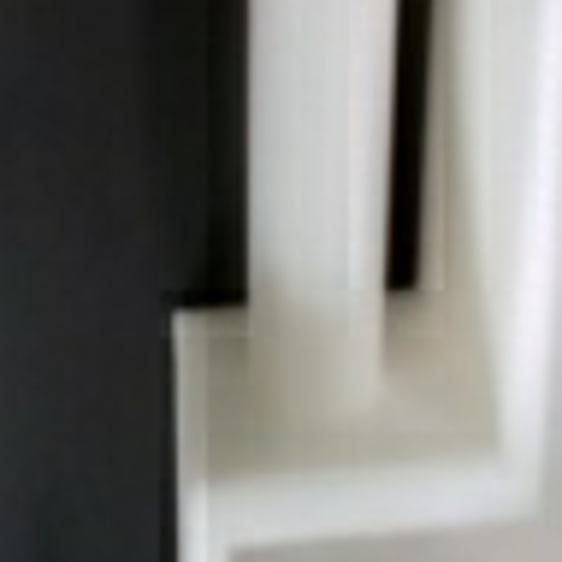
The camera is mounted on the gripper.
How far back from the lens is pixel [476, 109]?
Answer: That's 10.3 cm.
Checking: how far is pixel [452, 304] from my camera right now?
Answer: Approximately 11.3 cm.
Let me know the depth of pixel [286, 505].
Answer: Approximately 9.3 cm.
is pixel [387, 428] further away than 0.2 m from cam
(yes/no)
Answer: no
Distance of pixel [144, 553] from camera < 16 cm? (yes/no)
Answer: yes
